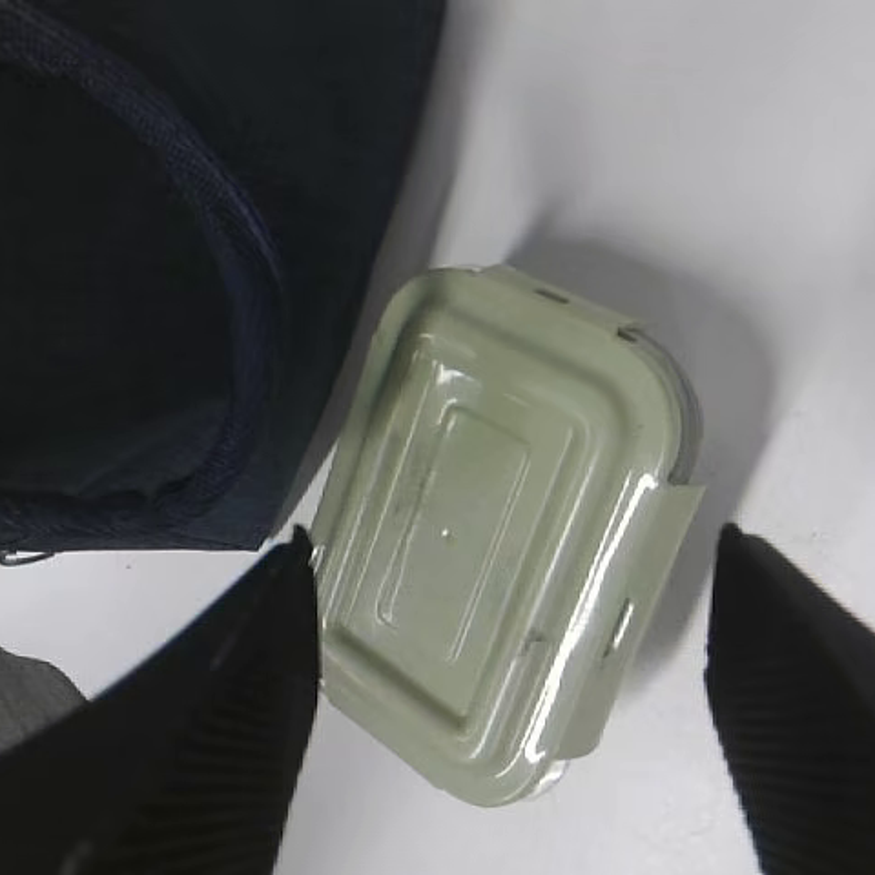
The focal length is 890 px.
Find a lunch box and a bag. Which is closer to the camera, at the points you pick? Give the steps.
Lunch box: pixel (463, 494), depth: about 25.4 cm
Bag: pixel (99, 274), depth: about 22.4 cm
Depths: 22.4 < 25.4
Answer: bag
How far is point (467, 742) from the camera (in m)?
0.253
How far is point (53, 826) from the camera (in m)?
0.061
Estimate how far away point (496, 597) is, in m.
0.248
